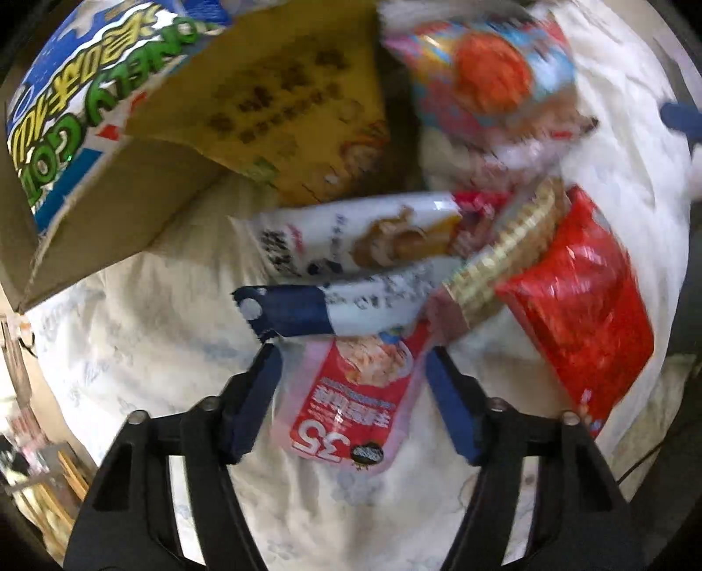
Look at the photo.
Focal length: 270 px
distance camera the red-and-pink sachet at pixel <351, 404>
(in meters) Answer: 0.109 meters.
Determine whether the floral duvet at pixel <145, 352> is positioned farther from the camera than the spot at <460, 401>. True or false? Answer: True
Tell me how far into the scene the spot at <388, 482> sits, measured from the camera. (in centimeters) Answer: That's 11.4 centimeters.
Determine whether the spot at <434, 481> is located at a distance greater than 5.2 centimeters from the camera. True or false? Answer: True
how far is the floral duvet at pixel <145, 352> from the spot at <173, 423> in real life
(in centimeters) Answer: It comes to 8.9 centimeters.
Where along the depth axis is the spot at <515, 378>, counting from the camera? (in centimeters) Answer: Approximately 11.8 centimeters.
